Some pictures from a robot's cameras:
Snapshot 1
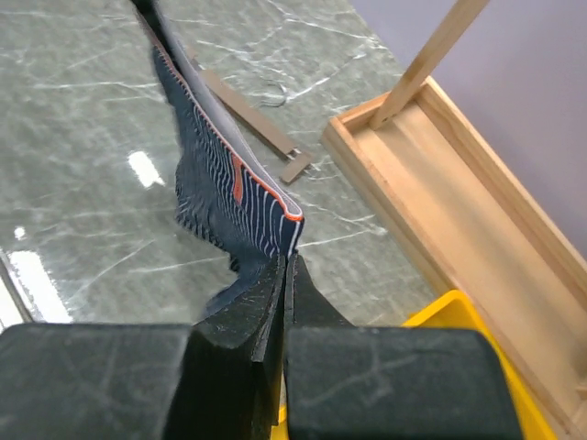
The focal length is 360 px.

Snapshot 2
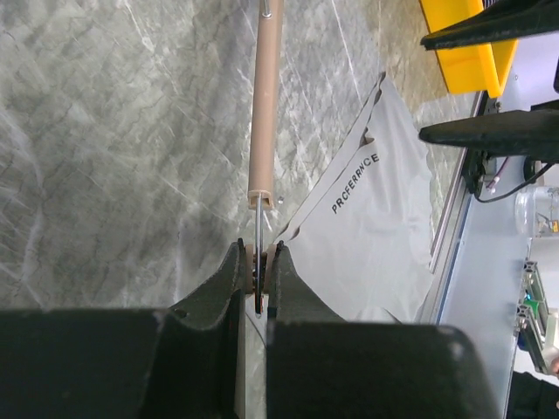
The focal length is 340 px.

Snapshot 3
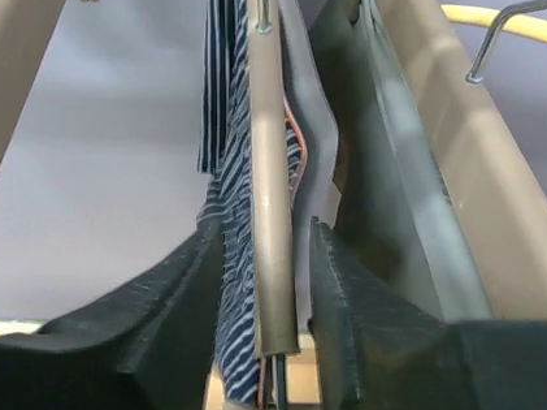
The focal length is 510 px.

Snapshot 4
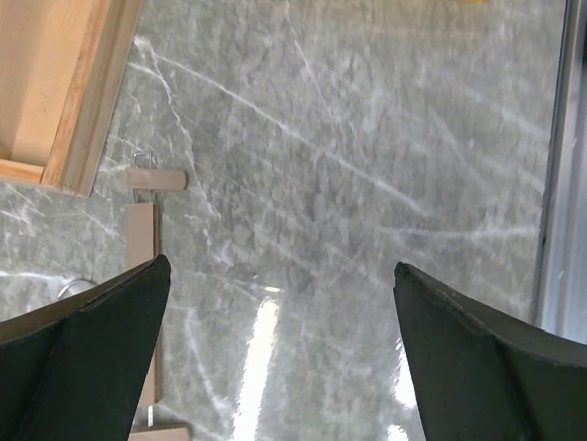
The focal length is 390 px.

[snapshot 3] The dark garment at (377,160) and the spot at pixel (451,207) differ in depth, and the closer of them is the spot at pixel (451,207).
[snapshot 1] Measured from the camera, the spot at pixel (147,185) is 479 millimeters away.
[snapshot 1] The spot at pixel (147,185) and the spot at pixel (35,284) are 169 millimeters apart.
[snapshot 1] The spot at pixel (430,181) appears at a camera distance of 607 millimeters.
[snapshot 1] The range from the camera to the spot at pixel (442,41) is 452 millimeters.
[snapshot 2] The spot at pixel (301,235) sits 265 millimeters from the camera.
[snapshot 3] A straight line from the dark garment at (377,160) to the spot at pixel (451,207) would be 54 millimeters long.
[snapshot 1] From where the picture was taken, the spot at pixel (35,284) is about 402 millimeters away.
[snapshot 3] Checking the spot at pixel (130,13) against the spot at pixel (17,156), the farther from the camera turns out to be the spot at pixel (17,156).
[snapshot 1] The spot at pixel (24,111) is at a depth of 472 millimeters.
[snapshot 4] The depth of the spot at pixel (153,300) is 135 millimeters.
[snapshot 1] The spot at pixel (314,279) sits 493 millimeters from the camera.
